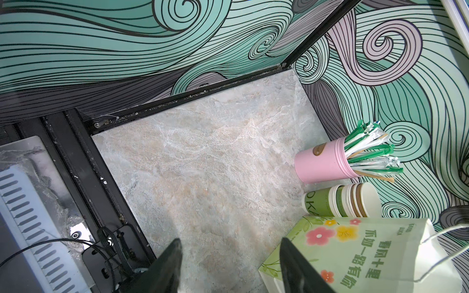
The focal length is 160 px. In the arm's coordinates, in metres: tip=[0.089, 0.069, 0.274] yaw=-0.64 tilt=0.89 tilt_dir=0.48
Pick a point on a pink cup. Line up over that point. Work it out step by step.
Pink cup: pixel (321, 164)
Spot straight below the gripper: (165, 217)
Offset right in the image ≈ 0.389 m
Offset up in the image ≈ 0.122 m
Image right, in the arm's axes = (cos(yaw), sin(yaw)) = (cos(-0.64), sin(-0.64)) = (0.802, -0.597)
Image up, in the arm's axes = (-sin(yaw), cos(yaw)) = (0.597, 0.802)
Move = offset right × image right + offset up × image up = 0.389 × (0.802, -0.597) + 0.122 × (0.597, 0.802) = (0.385, -0.134) m
New position = tip + move = (0.089, 0.069) + (0.385, -0.134) = (0.474, -0.065) m
Length of the move = √(0.385² + (-0.134)²) = 0.408 m
Lined up to begin with (within 0.02 m)? 0.408 ≥ 0.02, so no
